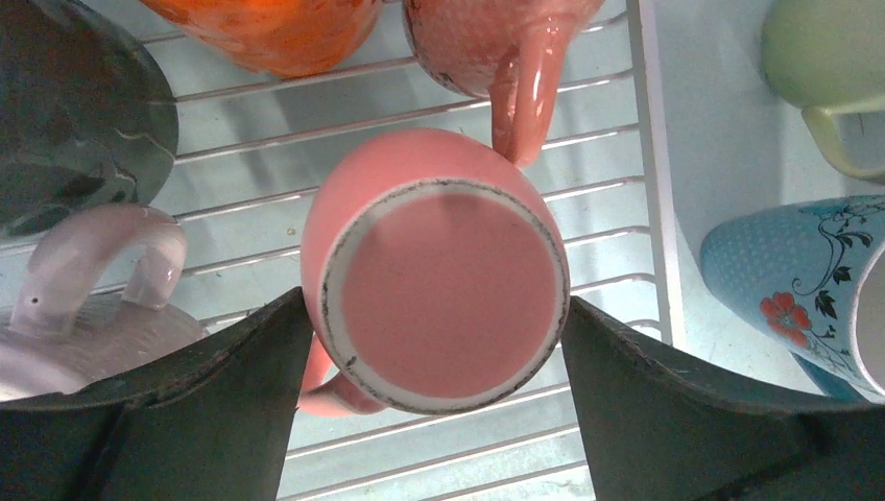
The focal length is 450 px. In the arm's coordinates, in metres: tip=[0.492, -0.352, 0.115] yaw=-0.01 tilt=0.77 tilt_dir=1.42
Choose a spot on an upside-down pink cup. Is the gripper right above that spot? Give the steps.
Upside-down pink cup: at (444, 292)
Spot straight below the gripper: (440, 305)
Error right in the picture ≈ -0.002 m
Error up in the picture ≈ 0.010 m
Picture right, in the arm's axes = (cos(yaw), sin(yaw)) = (cos(-0.01), sin(-0.01)) = (1.000, -0.010)
Picture up, in the arm's axes = (-sin(yaw), cos(yaw)) = (0.010, 1.000)
Move = error right × picture right + error up × picture up = -0.002 × (1.000, -0.010) + 0.010 × (0.010, 1.000) = (-0.002, 0.010) m
New position = tip + move = (0.492, -0.352) + (-0.002, 0.010) = (0.490, -0.342) m
Distance to move = √((-0.002)² + 0.010²) = 0.010 m
Lined up (within 0.02 m)? 0.010 < 0.02, so yes
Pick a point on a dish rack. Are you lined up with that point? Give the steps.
Dish rack: at (647, 158)
Spot straight below the gripper: (440, 305)
Error right in the picture ≈ 0.094 m
Error up in the picture ≈ 0.052 m
Picture right, in the arm's axes = (cos(yaw), sin(yaw)) = (cos(-0.01), sin(-0.01)) = (1.000, -0.010)
Picture up, in the arm's axes = (-sin(yaw), cos(yaw)) = (0.010, 1.000)
Move = error right × picture right + error up × picture up = 0.094 × (1.000, -0.010) + 0.052 × (0.010, 1.000) = (0.095, 0.051) m
New position = tip + move = (0.492, -0.352) + (0.095, 0.051) = (0.587, -0.301) m
Distance to move = √(0.095² + 0.051²) = 0.108 m
Lined up (within 0.02 m)? 0.108 ≥ 0.02, so no
